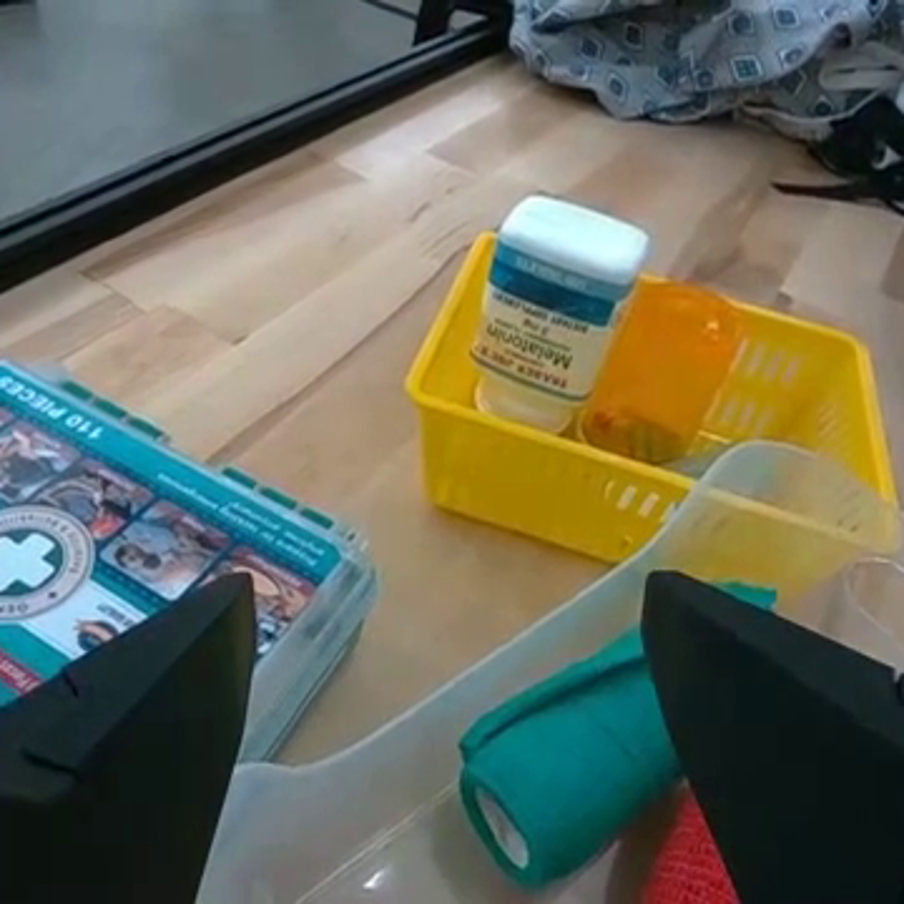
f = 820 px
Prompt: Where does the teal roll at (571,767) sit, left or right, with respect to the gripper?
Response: right

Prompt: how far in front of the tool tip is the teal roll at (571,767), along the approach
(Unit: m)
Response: ~0.064 metres

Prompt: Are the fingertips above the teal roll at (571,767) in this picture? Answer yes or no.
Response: yes

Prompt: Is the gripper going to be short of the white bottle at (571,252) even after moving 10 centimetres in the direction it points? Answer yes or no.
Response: yes

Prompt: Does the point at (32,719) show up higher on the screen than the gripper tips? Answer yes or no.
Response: no

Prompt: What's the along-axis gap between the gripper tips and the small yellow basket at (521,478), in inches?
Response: ~5.8 inches

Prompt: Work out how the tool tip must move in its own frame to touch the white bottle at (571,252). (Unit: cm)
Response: right 5.1 centimetres, then up 2.9 centimetres, then forward 17.4 centimetres

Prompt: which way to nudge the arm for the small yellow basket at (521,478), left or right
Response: right

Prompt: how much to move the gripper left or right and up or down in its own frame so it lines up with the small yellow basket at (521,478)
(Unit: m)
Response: right 0.034 metres, then down 0.040 metres

